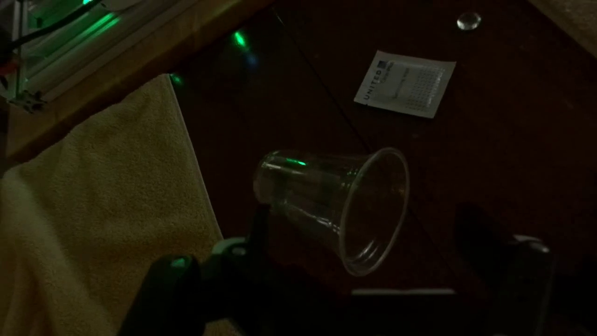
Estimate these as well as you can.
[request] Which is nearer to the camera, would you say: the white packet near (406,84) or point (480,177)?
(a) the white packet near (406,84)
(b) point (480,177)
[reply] (b) point (480,177)
